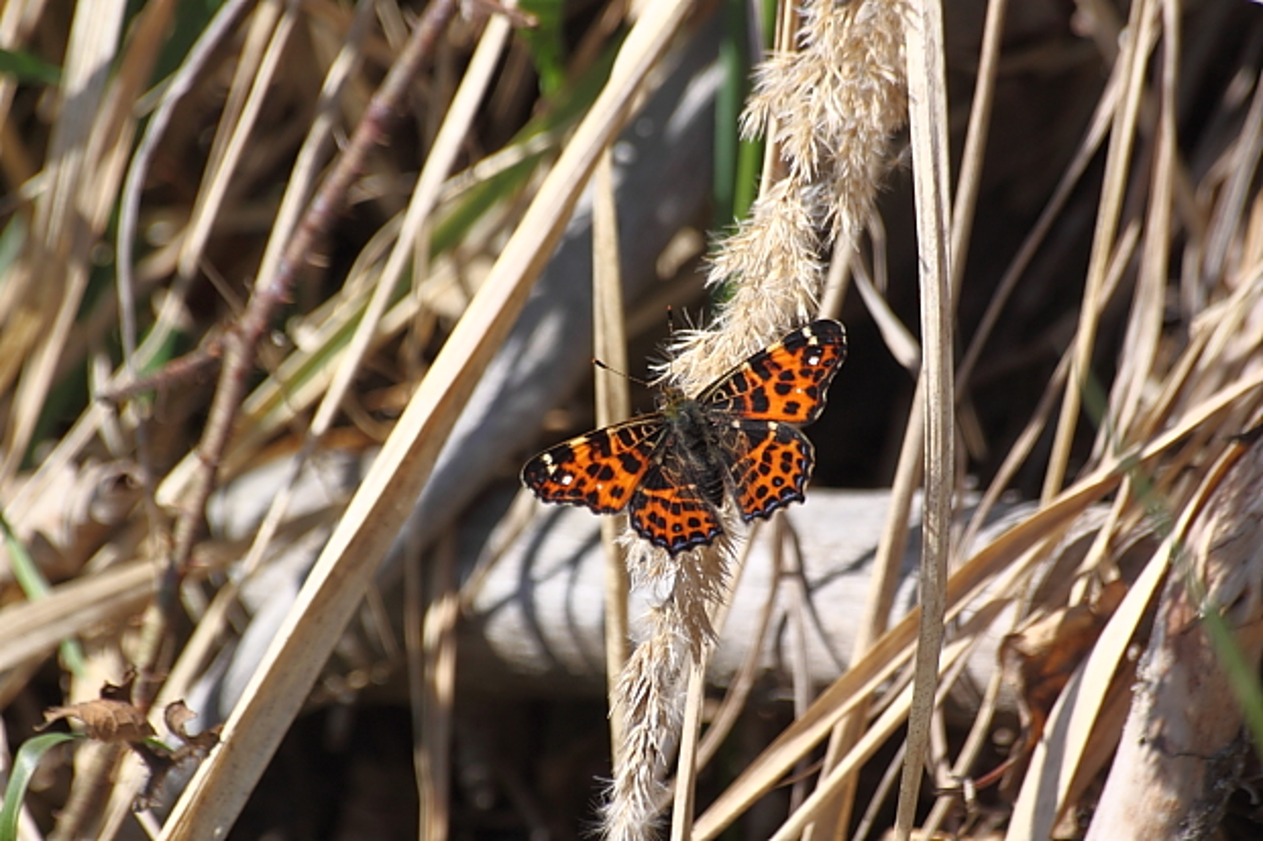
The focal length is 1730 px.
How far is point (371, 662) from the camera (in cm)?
22.2
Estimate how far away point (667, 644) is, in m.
0.149
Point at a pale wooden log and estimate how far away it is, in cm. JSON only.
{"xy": [565, 599], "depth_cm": 21.2}
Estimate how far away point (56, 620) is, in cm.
20.2
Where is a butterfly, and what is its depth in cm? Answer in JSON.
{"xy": [701, 446], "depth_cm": 18.4}
